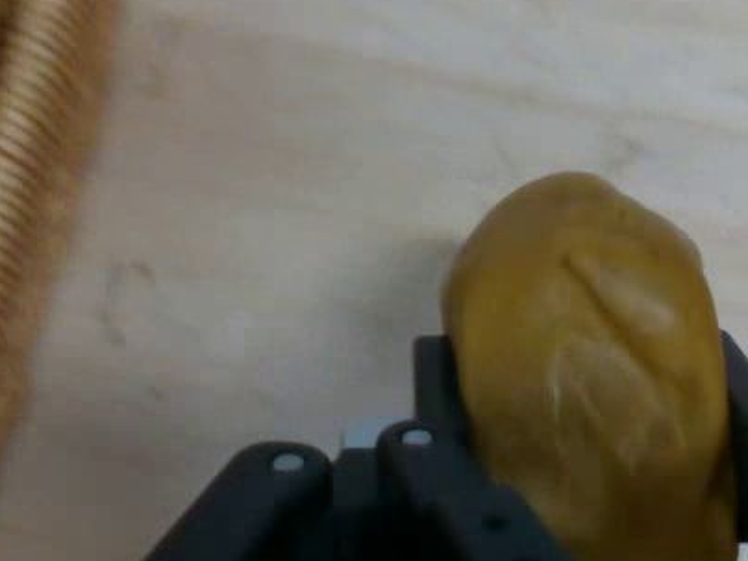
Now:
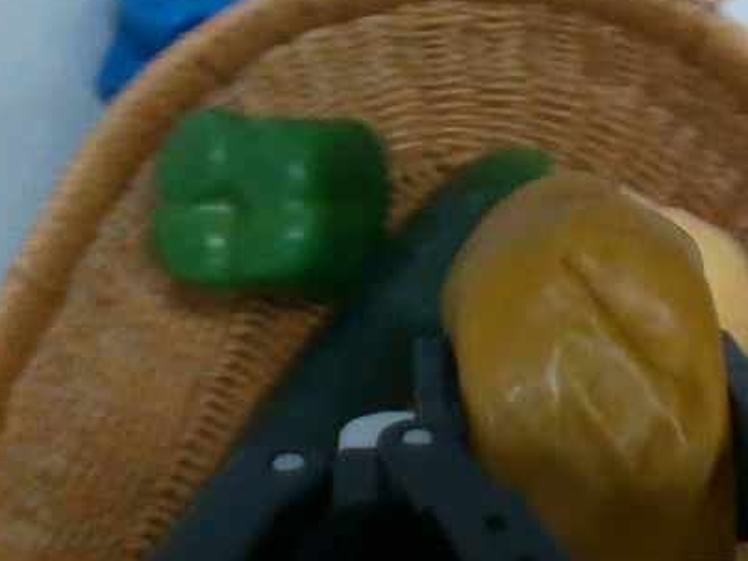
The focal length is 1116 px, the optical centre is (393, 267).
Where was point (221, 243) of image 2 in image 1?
out of view
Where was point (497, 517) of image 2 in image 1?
on the gripper
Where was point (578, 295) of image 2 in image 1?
moved
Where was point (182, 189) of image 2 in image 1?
out of view
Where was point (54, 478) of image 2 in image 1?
out of view
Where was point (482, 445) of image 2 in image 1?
moved
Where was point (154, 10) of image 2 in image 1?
out of view
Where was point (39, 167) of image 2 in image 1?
out of view
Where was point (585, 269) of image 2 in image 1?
moved
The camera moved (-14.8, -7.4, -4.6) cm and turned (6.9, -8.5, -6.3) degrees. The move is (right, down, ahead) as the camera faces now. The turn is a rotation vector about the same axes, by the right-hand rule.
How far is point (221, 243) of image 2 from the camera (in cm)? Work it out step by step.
Same point in image 1: out of view, so can't triangulate
Depth ≈ 36.0 cm
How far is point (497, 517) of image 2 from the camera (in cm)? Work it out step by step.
Same point in image 1: it moves with the camera, so can't triangulate
Depth ≈ 12.0 cm
